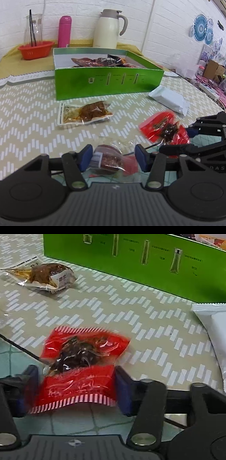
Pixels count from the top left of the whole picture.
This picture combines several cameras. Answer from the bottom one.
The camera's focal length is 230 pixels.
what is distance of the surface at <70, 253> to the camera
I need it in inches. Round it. 12 inches
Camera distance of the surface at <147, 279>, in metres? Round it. 0.27 metres
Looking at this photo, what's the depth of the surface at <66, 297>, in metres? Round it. 0.25 metres
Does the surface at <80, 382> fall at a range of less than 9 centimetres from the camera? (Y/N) N
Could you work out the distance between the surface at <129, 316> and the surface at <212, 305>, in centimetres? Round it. 9 centimetres
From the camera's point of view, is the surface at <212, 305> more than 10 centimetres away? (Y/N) Y
